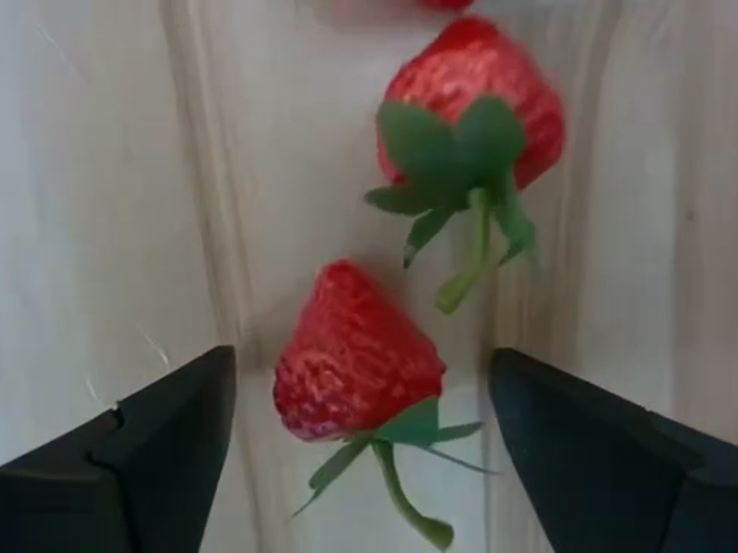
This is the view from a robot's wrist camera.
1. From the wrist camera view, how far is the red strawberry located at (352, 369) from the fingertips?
The red strawberry located at (352, 369) is 0.024 meters away.
